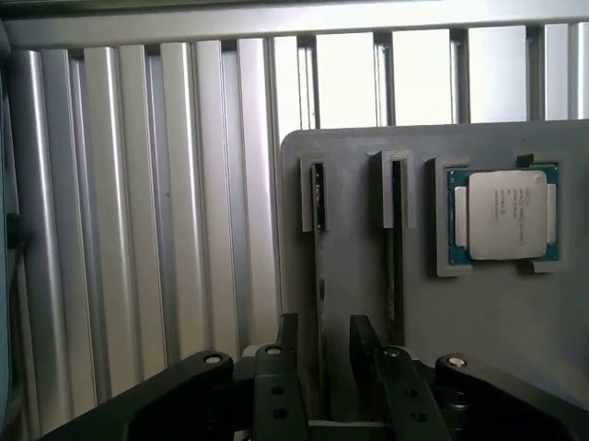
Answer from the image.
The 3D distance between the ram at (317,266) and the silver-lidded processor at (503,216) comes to 91 mm.
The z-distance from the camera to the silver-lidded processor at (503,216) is 171 mm.
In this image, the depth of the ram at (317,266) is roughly 171 mm.
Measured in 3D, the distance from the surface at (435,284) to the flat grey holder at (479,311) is 28 mm.
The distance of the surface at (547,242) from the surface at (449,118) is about 78 mm.
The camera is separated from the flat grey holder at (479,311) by 188 mm.
